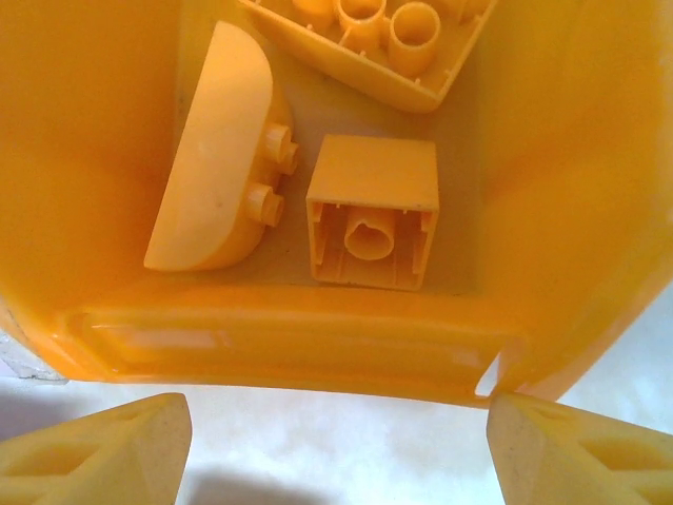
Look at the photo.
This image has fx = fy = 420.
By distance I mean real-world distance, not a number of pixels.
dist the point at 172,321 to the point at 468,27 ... 9.9 cm.
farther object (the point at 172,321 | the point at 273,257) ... The point at 273,257.
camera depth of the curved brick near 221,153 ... 10.3 cm.
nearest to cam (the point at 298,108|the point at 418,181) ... The point at 418,181.
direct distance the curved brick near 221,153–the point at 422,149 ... 5.0 cm.
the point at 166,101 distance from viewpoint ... 12.5 cm.
